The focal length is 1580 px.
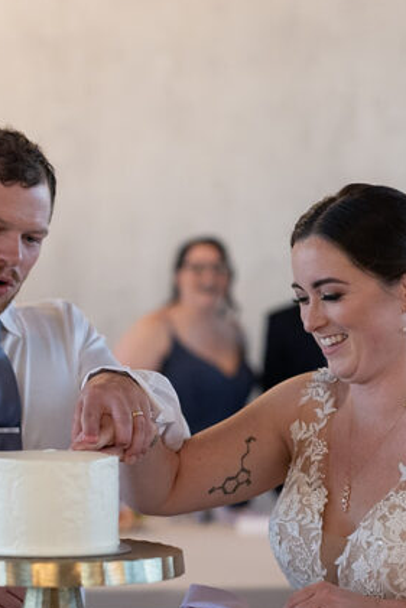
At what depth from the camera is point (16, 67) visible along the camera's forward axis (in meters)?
6.91

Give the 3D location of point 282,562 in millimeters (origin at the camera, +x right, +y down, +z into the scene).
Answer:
(140, 459, 2889)

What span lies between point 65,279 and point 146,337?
2.89ft

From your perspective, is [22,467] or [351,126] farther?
[351,126]

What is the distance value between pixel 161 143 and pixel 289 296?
34.9 inches

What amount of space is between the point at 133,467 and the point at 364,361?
17.7 inches

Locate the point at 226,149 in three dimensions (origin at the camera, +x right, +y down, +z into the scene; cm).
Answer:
(10, -69, 708)

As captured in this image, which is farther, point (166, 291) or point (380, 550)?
point (166, 291)

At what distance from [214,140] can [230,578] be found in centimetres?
348

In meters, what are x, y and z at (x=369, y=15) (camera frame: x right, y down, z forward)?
(0.75, -1.31, 7.15)

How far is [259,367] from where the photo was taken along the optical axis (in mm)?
7083

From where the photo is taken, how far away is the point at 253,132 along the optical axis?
7099mm

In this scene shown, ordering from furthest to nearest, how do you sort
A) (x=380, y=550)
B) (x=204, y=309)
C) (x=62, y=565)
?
(x=204, y=309) → (x=380, y=550) → (x=62, y=565)

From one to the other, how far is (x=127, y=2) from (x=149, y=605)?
12.3 ft

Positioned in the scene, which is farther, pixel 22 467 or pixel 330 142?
pixel 330 142

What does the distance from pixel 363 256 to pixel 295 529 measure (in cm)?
49

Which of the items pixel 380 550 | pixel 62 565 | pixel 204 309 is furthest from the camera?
pixel 204 309

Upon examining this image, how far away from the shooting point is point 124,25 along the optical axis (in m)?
6.97

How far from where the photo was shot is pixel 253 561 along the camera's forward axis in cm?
414

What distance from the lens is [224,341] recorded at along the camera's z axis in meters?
6.40

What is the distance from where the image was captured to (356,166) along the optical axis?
284 inches

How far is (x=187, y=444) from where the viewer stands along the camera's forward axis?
295 cm

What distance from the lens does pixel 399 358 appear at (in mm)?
2779
